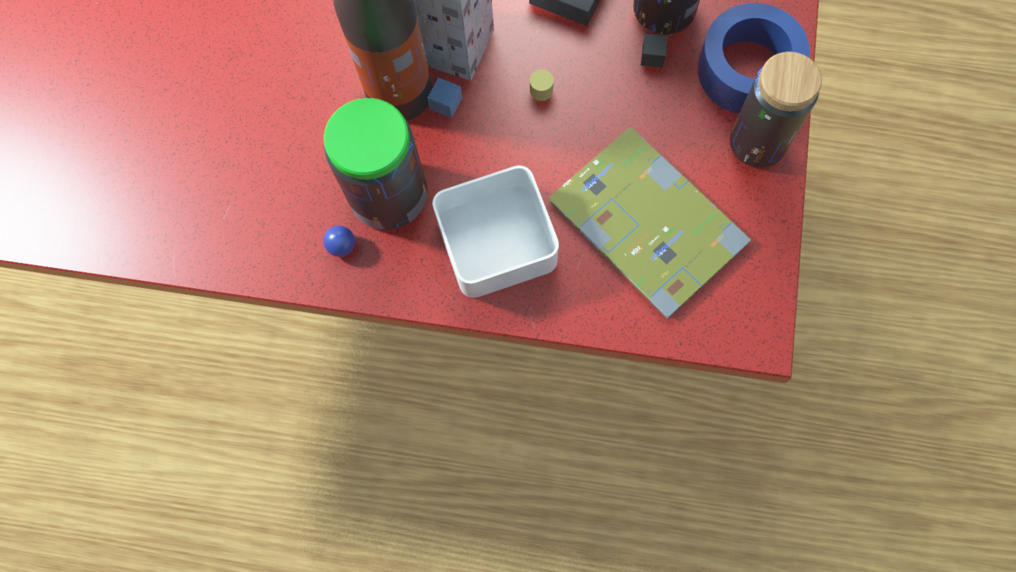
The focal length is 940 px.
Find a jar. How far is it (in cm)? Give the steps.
Position in the image: (775, 109)
Edges: (747, 95), (802, 123)
Size in pixels = √((802 − 747)² + (123 − 95)²) = 62 px
True size ≈ 6.1 cm
Distance = focal length × true size ÷ size in pixels = 940 × 6.1 ÷ 62 = 92.5 cm
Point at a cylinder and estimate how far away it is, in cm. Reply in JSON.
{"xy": [541, 85], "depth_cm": 104.9}
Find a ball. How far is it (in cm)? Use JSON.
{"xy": [339, 241], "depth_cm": 99.2}
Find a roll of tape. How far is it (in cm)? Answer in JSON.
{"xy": [744, 28], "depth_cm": 105.9}
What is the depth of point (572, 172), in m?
1.043
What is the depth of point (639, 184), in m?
1.027
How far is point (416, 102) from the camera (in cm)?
104.1
